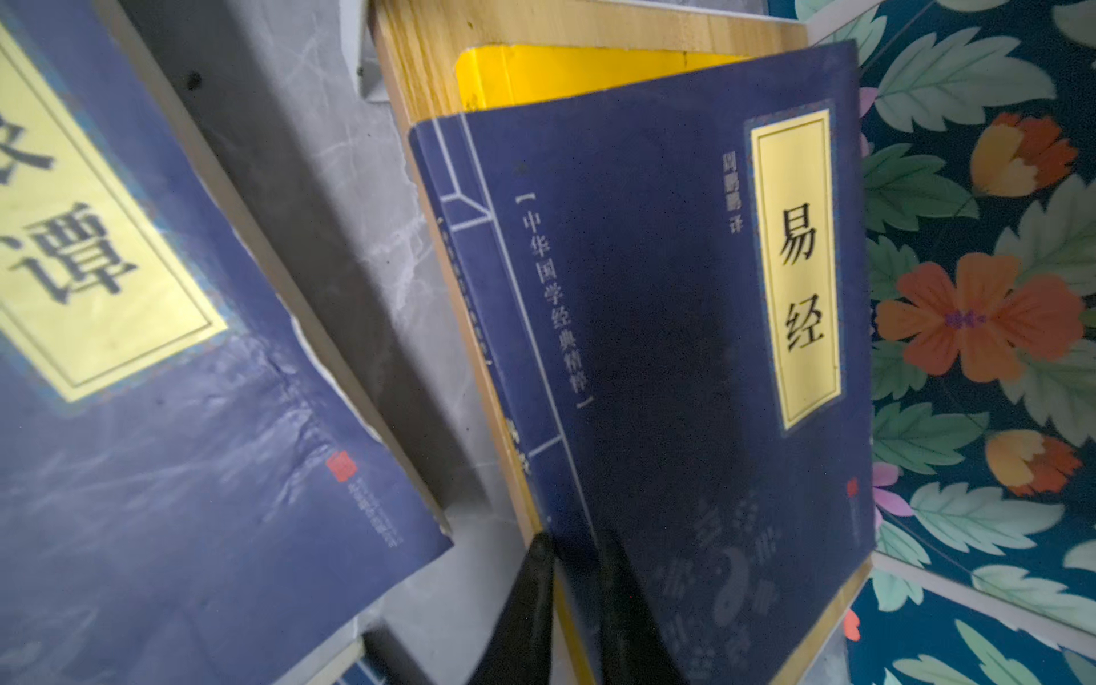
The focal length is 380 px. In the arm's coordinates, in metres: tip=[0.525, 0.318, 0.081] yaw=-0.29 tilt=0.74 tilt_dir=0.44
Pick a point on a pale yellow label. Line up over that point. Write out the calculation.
Pale yellow label: pixel (793, 177)
Where the gripper would land: (568, 550)
Error right in the picture ≈ 0.073 m
Error up in the picture ≈ 0.095 m
Picture right, in the arm's axes = (cos(yaw), sin(yaw)) = (cos(-0.29), sin(-0.29)) = (0.958, -0.286)
Picture up, in the arm's axes = (-sin(yaw), cos(yaw)) = (0.286, 0.958)
Move = error right × picture right + error up × picture up = 0.073 × (0.958, -0.286) + 0.095 × (0.286, 0.958) = (0.097, 0.070) m
Target = tip + move = (0.525, 0.318) + (0.097, 0.070) = (0.622, 0.388) m
Length of the move = √(0.097² + 0.070²) = 0.120 m
Lined up to begin with (within 0.02 m)? 0.120 ≥ 0.02, so no
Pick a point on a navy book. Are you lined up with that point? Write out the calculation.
Navy book: pixel (648, 215)
Where the gripper would land: (568, 550)
Error right in the picture ≈ 0.020 m
Error up in the picture ≈ 0.078 m
Picture right, in the arm's axes = (cos(yaw), sin(yaw)) = (cos(-0.29), sin(-0.29)) = (0.958, -0.286)
Picture up, in the arm's axes = (-sin(yaw), cos(yaw)) = (0.286, 0.958)
Move = error right × picture right + error up × picture up = 0.020 × (0.958, -0.286) + 0.078 × (0.286, 0.958) = (0.041, 0.069) m
Target = tip + move = (0.525, 0.318) + (0.041, 0.069) = (0.566, 0.387) m
Length of the move = √(0.041² + 0.069²) = 0.080 m
Lined up (within 0.02 m)? 0.080 ≥ 0.02, so no
